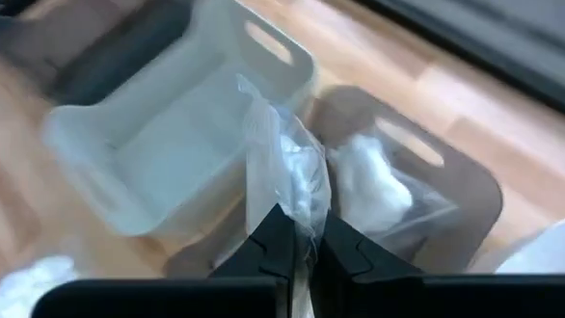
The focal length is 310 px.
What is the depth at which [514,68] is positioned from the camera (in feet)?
1.041

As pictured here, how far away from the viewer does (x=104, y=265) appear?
0.276 metres

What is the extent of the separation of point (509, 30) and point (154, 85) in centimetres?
37.3

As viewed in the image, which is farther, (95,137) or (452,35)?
(452,35)

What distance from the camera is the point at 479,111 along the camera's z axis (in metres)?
0.310

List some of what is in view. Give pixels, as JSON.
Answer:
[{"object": "white crinkly packet", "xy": [289, 169]}]

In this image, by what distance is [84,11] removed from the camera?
37.8cm

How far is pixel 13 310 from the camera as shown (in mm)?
248

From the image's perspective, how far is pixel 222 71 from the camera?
34.2 cm

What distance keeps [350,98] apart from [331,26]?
0.163m

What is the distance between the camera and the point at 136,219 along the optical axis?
9.03 inches

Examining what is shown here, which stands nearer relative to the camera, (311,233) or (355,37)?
(311,233)

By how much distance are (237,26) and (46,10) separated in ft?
0.963

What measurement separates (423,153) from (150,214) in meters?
0.237

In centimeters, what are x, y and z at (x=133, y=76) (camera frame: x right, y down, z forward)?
(-13.7, -7.6, 28.5)

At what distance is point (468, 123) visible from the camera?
0.306 meters

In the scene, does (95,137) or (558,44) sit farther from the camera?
(558,44)

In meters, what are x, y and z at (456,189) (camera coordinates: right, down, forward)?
(0.115, 0.020, 0.210)
